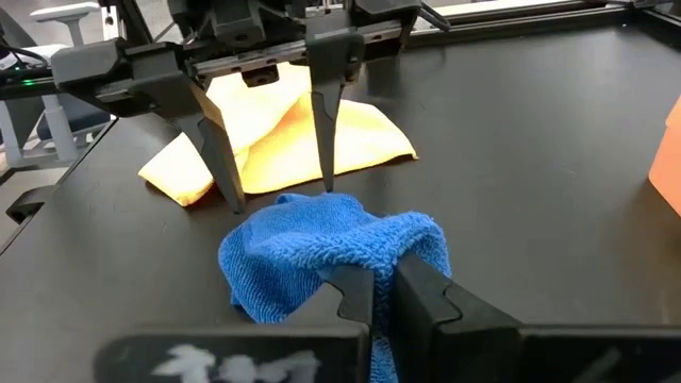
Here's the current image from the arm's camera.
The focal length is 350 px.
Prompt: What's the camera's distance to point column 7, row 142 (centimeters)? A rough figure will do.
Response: 116 centimeters

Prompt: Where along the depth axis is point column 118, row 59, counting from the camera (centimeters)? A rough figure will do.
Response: 16 centimeters

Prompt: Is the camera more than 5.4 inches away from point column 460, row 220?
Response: Yes

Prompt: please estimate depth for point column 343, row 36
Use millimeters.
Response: 166 millimeters

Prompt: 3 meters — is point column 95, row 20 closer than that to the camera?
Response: Yes

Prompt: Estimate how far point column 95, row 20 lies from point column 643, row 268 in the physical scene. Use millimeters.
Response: 1931 millimeters

